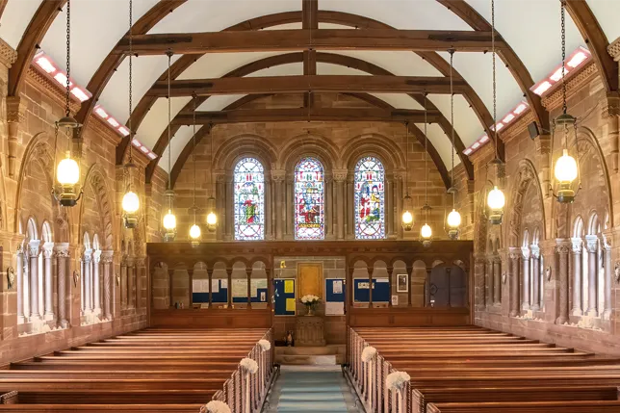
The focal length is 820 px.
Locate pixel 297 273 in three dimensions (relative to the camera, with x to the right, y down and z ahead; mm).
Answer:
(-343, 1922, 23406)

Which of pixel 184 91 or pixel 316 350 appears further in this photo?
pixel 316 350

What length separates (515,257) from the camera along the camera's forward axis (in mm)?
16953

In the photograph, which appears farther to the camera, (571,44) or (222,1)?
(222,1)

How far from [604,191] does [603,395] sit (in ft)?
15.2

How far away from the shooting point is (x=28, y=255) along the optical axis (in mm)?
13094

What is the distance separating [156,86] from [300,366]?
805 cm

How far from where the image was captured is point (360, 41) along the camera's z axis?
13523mm

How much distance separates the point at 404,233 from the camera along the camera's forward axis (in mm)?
23609

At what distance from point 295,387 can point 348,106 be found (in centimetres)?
968

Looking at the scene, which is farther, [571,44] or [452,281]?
[452,281]

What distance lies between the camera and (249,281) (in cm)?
2005

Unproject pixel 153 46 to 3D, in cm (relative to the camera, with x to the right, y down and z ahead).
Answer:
(-260, -265, 1362)

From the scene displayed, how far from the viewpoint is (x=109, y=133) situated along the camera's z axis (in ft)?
54.1

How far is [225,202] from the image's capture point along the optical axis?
23.8m

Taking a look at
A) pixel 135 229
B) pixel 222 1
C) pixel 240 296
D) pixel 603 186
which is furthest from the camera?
pixel 240 296

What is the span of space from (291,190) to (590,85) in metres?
12.5

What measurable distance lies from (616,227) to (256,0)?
8.33 m

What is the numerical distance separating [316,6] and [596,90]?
193 inches

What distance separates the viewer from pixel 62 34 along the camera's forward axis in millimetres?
12531

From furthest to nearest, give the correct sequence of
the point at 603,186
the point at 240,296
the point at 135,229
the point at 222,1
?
the point at 240,296, the point at 135,229, the point at 222,1, the point at 603,186

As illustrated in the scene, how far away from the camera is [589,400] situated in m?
7.31

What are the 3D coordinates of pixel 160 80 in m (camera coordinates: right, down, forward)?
(-3.13, -2.63, 17.14)
